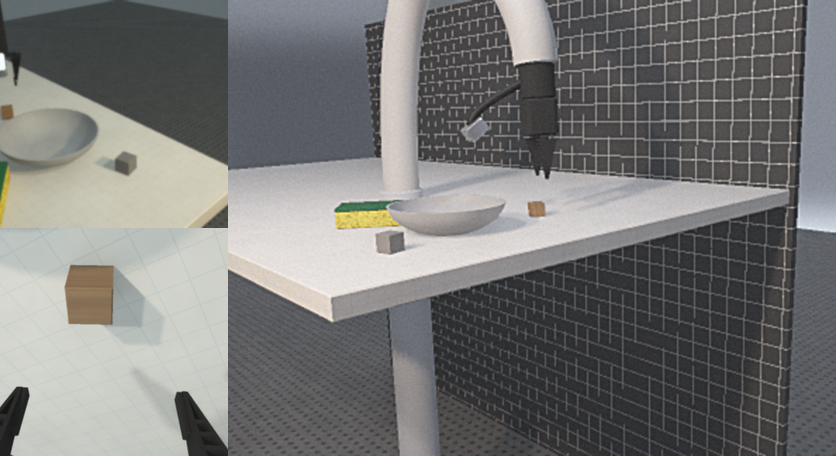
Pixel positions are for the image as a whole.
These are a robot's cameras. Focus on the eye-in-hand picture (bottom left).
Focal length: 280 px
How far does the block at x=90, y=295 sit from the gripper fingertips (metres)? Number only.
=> 0.047
